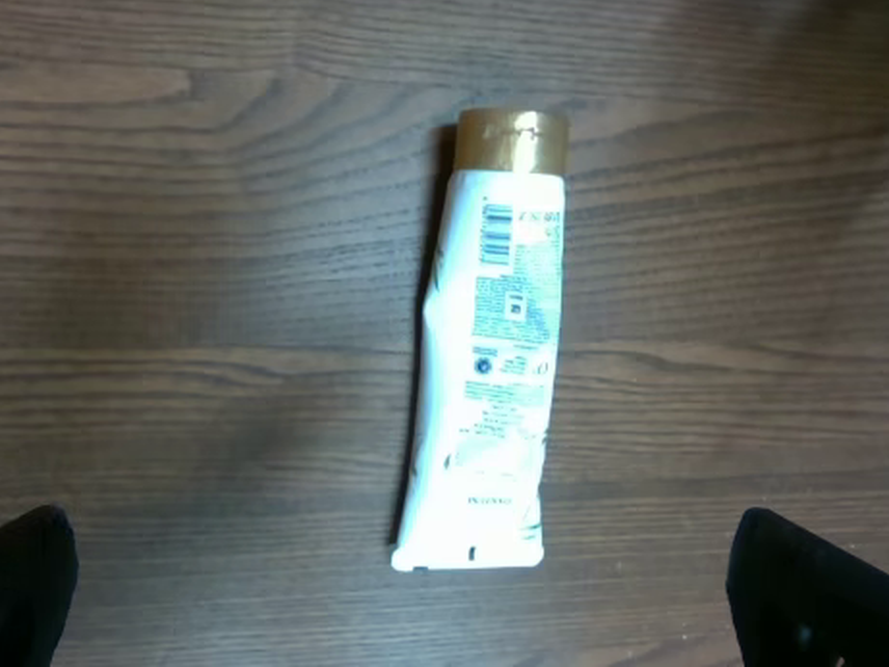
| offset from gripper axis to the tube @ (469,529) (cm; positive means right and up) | [4, -14] |
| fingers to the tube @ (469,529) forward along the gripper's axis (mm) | 145 |
